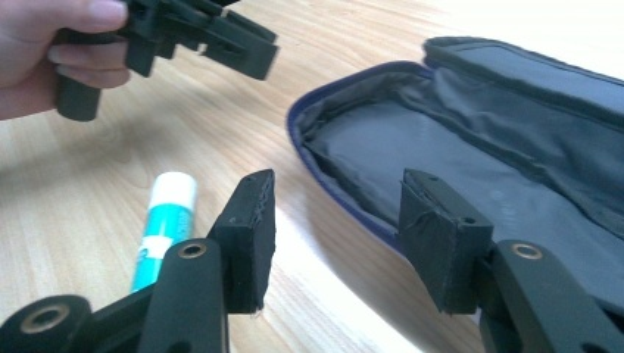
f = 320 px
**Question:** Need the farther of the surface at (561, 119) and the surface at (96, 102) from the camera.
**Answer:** the surface at (96, 102)

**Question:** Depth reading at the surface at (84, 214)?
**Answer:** approximately 213 millimetres

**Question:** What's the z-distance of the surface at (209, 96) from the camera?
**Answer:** approximately 296 millimetres

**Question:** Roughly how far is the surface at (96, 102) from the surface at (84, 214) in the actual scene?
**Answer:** approximately 77 millimetres

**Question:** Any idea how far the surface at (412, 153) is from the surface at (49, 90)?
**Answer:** approximately 241 millimetres

